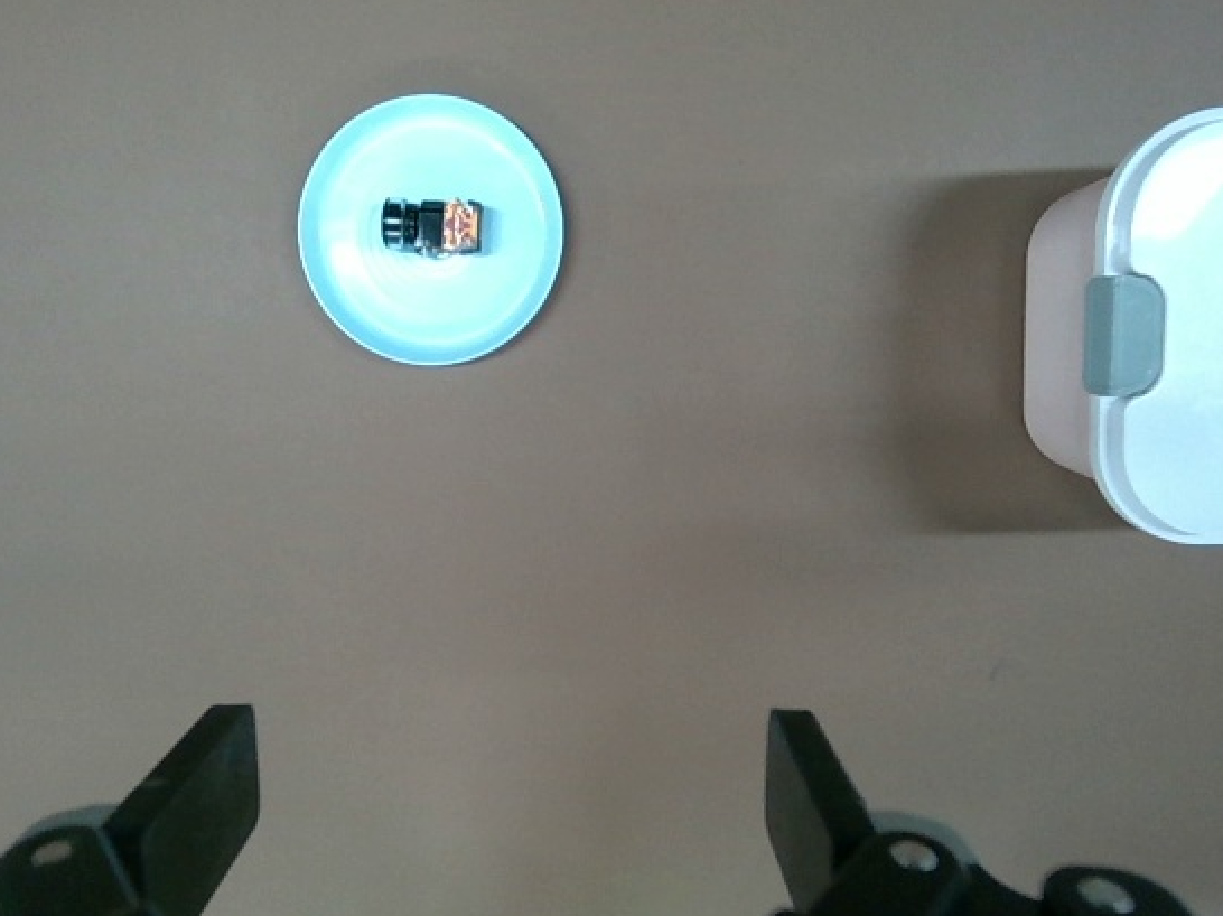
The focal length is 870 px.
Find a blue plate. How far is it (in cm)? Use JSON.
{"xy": [428, 312], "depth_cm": 62.2}
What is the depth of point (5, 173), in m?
0.62
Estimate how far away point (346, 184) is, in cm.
60.8
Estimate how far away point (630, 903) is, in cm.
67.8
